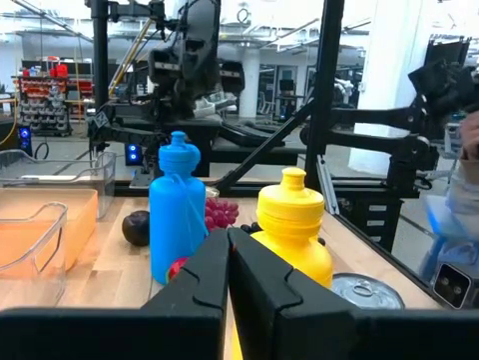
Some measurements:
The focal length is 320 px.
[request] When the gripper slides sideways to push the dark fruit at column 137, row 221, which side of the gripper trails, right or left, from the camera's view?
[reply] right
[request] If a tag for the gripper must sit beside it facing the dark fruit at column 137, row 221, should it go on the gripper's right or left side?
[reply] left
